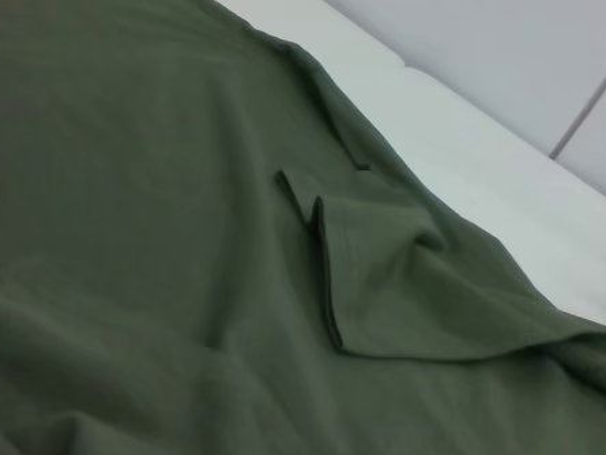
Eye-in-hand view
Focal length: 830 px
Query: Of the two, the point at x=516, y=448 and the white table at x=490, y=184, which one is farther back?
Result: The white table at x=490, y=184.
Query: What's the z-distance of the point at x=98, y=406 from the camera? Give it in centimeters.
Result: 26.2 cm.
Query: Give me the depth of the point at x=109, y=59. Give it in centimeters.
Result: 53.8 cm.
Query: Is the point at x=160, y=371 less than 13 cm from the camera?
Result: Nope.
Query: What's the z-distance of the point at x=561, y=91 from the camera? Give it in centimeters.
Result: 87.9 cm.
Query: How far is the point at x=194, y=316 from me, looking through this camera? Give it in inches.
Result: 13.9 in.
